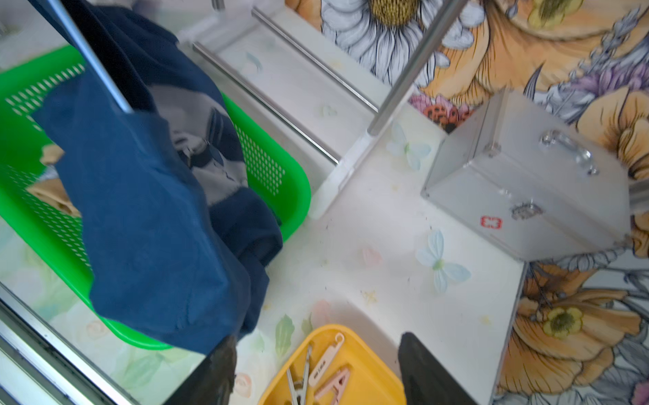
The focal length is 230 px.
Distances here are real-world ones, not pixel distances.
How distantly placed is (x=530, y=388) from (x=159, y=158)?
0.612m

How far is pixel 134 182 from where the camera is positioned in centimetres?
16.8

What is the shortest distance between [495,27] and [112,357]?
2.459ft

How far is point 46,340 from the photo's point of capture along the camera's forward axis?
0.899 ft

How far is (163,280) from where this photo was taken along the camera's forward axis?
16.0 centimetres

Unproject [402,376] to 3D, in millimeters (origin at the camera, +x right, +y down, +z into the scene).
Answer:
(30, 63, 88)

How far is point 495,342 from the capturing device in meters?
0.419

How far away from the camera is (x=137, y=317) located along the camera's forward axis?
16.2cm

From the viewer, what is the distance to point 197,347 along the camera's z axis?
16.8cm

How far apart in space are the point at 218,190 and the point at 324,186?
0.605ft

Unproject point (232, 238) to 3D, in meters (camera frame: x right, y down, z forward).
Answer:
(-0.092, 0.034, 0.225)

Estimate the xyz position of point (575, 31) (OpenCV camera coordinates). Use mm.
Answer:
(381, -242, 371)

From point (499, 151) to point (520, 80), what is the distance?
0.660 feet

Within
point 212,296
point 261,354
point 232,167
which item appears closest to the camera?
point 212,296

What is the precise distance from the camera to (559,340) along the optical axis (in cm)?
40.7

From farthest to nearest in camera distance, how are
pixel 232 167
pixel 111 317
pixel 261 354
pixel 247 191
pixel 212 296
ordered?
pixel 261 354 > pixel 232 167 > pixel 247 191 > pixel 111 317 > pixel 212 296

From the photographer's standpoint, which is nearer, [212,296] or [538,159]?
[212,296]

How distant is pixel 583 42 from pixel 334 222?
0.463 meters

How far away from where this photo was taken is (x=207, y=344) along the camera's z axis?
16.8 cm

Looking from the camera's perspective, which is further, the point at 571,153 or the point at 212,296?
the point at 571,153

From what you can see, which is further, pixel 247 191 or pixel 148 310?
pixel 247 191

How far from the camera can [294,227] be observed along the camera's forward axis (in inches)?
11.76

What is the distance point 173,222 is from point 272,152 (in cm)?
19.6
